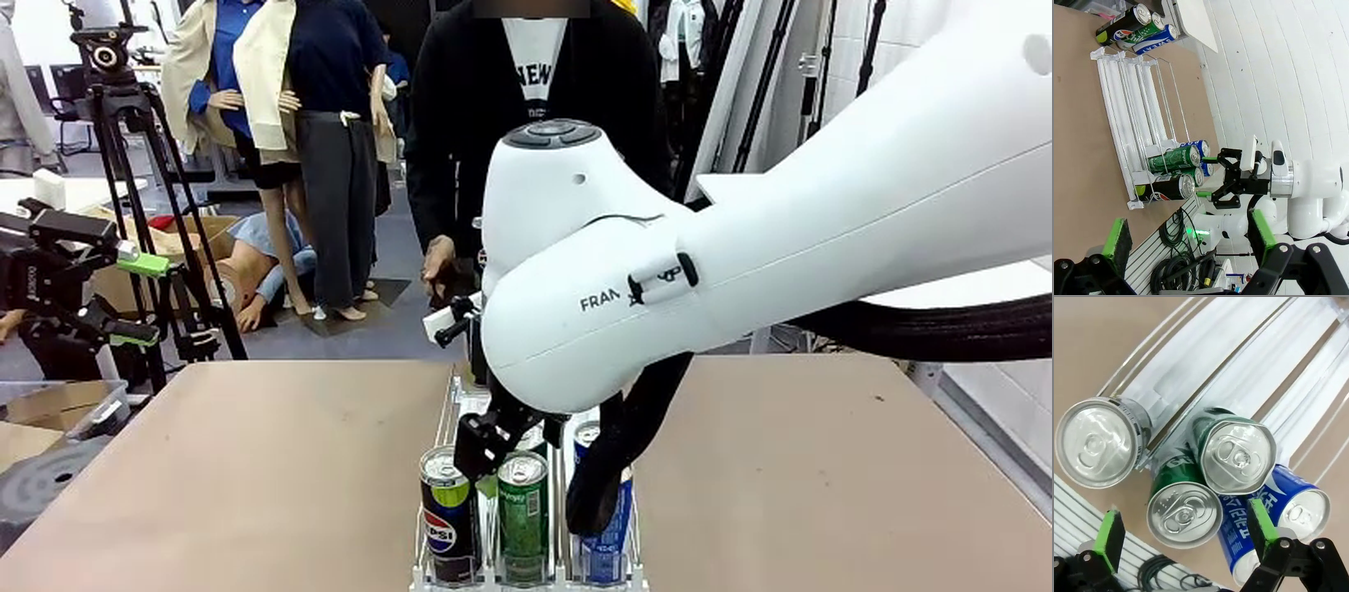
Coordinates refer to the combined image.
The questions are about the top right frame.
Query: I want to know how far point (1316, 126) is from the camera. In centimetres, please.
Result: 181 centimetres.
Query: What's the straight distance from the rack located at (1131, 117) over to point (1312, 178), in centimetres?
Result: 45 centimetres.
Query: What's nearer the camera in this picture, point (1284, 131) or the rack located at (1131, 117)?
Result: The rack located at (1131, 117).
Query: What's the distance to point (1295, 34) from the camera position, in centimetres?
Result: 171 centimetres.
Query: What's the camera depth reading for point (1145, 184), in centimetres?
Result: 48 centimetres.
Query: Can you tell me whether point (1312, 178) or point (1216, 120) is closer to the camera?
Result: Point (1312, 178).
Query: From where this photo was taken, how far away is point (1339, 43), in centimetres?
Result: 160 centimetres.
